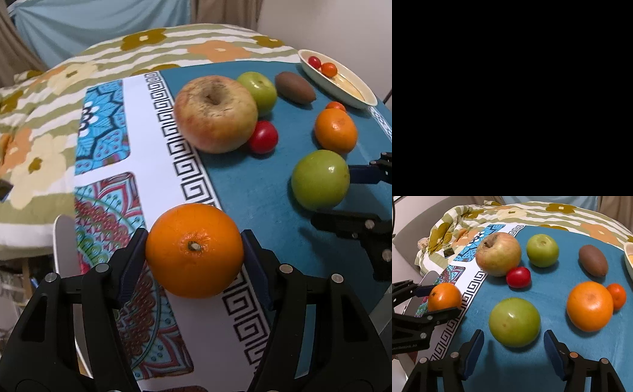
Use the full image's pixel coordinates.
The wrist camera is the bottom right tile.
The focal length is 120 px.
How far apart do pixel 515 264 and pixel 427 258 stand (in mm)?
901

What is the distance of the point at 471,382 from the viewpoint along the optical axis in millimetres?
110

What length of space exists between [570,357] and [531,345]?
0.06 metres

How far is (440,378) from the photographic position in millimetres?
112

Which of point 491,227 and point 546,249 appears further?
point 491,227

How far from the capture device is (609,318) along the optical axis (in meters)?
0.09

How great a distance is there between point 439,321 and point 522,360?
11.1 centimetres

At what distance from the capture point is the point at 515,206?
87.6 cm

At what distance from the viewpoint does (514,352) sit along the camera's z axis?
4.90 inches

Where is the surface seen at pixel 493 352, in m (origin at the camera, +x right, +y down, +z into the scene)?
(-0.024, 0.073, 0.130)

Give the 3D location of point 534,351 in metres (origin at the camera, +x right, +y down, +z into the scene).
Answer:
(0.026, 0.067, 0.121)

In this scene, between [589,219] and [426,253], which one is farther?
[426,253]

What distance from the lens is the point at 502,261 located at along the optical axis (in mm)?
148

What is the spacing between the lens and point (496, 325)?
9.9 centimetres

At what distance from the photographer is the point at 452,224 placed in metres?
0.74

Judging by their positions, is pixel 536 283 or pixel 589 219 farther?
pixel 589 219

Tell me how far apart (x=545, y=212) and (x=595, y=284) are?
0.95 metres
